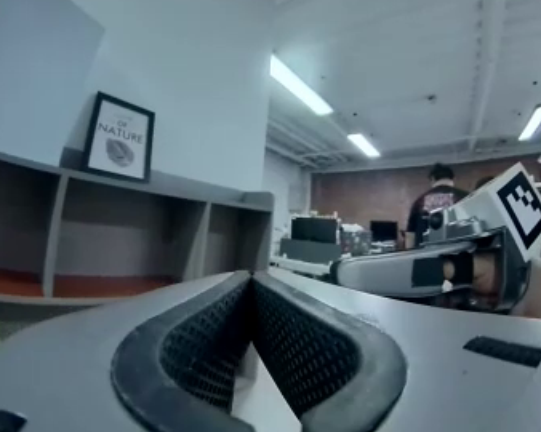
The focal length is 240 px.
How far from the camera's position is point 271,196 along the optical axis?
0.761 meters

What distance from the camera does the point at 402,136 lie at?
3874 mm

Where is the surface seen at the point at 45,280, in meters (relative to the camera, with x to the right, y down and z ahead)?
(-0.349, 0.127, 0.301)

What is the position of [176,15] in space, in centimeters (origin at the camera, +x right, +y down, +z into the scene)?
(-28.1, -60.4, 53.6)

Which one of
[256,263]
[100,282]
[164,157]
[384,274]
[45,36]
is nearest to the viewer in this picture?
[384,274]

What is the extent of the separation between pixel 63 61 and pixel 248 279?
498 millimetres

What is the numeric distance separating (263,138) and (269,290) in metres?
0.867

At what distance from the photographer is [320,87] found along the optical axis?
2.621 meters

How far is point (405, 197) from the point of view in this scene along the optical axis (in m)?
4.629

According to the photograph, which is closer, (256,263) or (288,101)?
(256,263)

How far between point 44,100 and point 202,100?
0.459 meters

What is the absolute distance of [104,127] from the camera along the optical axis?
1.377 ft

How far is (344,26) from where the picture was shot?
63.19 inches

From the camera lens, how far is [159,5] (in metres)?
0.484

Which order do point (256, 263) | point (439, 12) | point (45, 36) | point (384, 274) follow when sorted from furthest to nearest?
point (439, 12) → point (256, 263) → point (45, 36) → point (384, 274)

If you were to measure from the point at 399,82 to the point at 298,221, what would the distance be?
202.2 centimetres

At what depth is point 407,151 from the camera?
14.244ft

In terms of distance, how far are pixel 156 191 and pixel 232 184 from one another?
371mm

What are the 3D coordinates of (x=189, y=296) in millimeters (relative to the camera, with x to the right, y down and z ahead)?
(-31, 33, 94)

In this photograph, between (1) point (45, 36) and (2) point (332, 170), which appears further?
(2) point (332, 170)

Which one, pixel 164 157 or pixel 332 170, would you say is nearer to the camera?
pixel 164 157

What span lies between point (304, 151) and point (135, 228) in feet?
14.861

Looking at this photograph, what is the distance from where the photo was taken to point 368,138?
4.126 metres
